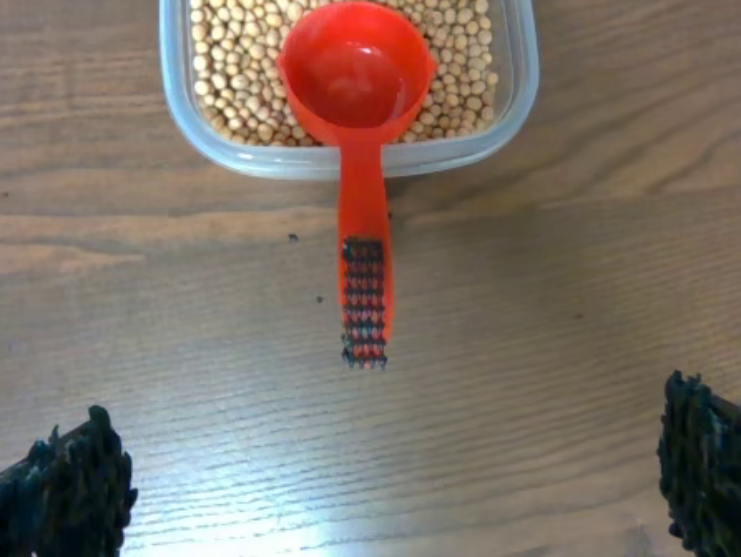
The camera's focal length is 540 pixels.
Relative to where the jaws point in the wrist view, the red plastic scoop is 4.9 cm up.
